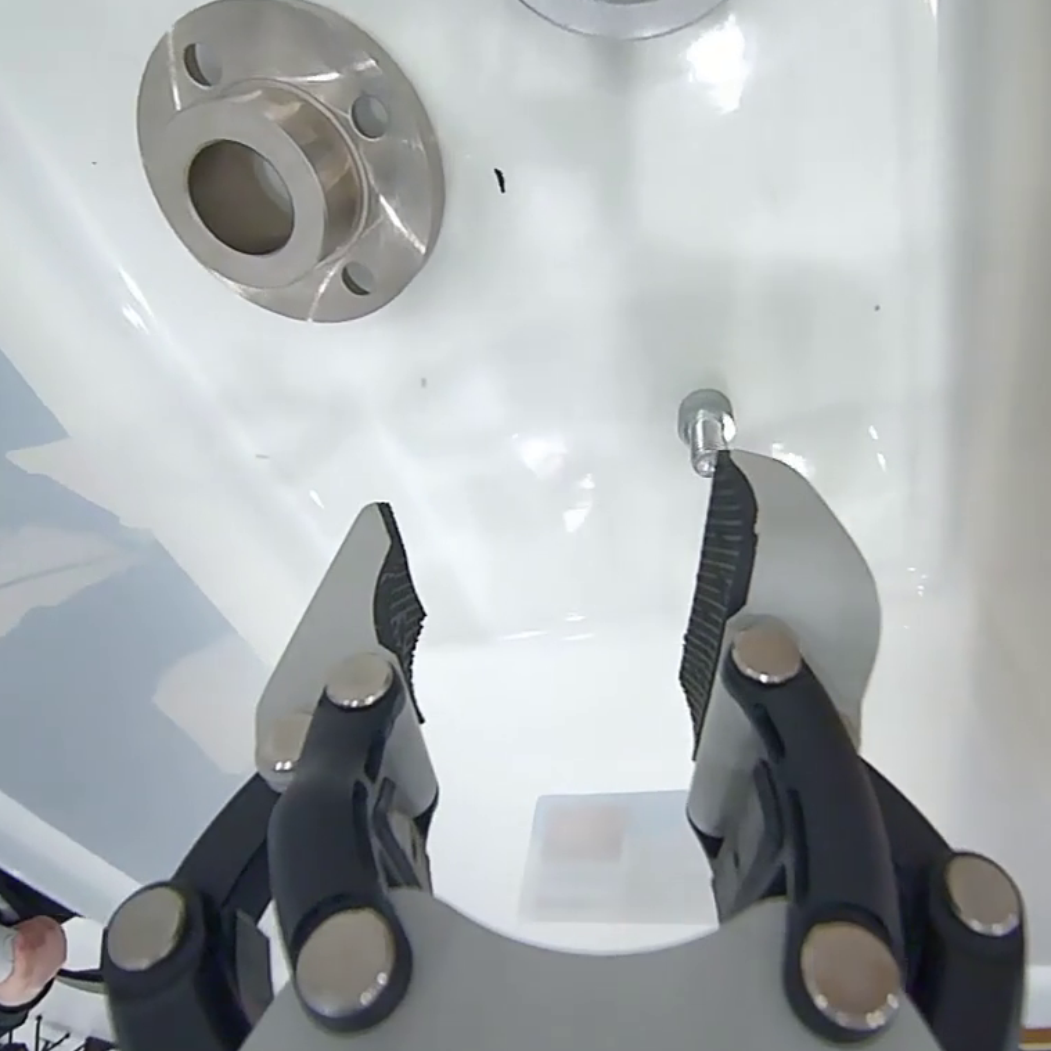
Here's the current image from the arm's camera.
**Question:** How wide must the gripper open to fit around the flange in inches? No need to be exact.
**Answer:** 2 in.

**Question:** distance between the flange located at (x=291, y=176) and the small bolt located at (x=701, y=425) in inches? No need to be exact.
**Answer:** 4 in.

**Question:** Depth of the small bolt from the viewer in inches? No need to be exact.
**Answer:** 6 in.

